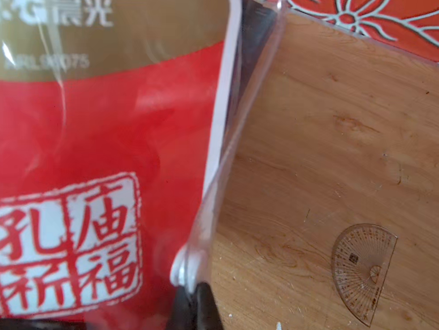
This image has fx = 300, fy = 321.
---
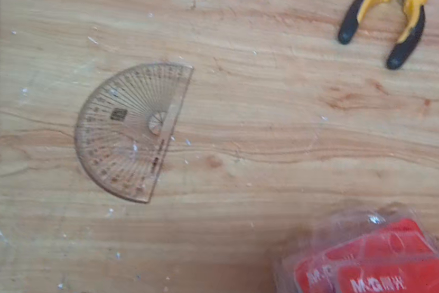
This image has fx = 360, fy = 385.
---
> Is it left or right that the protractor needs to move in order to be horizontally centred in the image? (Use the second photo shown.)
right
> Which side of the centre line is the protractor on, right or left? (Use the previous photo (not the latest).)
right
